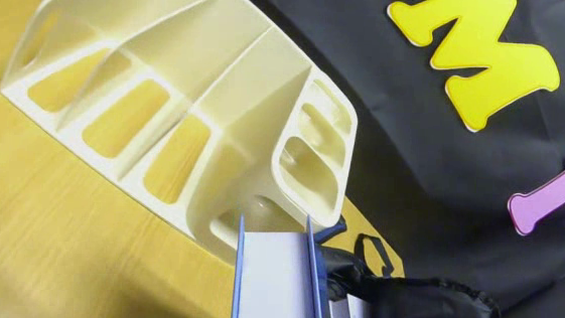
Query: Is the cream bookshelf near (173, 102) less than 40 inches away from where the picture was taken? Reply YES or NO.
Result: YES
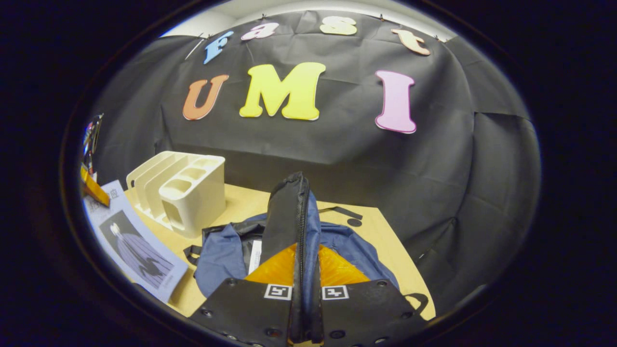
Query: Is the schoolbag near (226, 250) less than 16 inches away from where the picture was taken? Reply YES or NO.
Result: YES
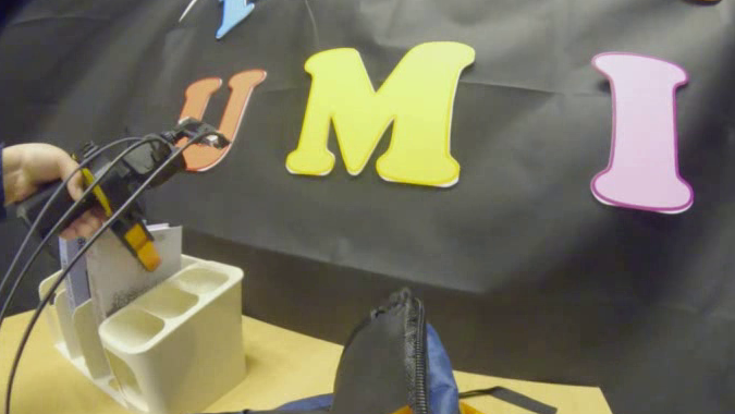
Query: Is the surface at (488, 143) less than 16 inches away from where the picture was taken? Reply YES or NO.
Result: NO
